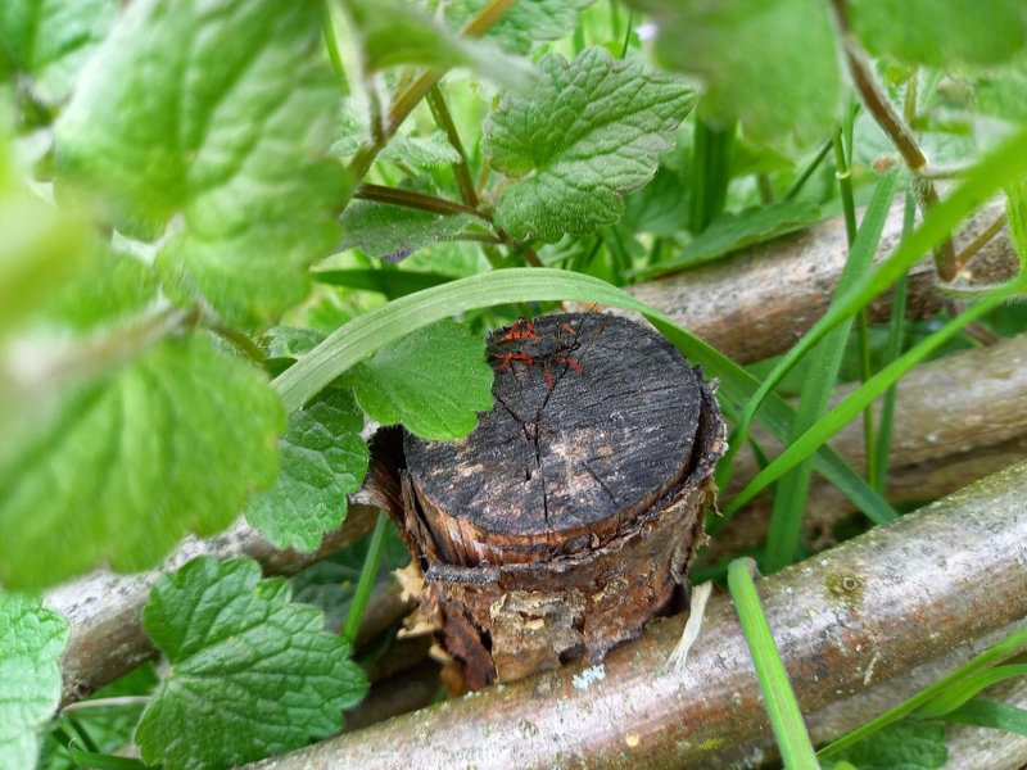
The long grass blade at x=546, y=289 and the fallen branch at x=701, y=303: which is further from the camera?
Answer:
fallen branch
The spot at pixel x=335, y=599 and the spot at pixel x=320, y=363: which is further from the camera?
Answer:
spot at pixel x=335, y=599
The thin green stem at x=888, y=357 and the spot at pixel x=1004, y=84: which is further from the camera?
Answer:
thin green stem at x=888, y=357
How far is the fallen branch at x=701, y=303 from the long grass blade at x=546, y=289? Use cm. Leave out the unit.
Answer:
9.1
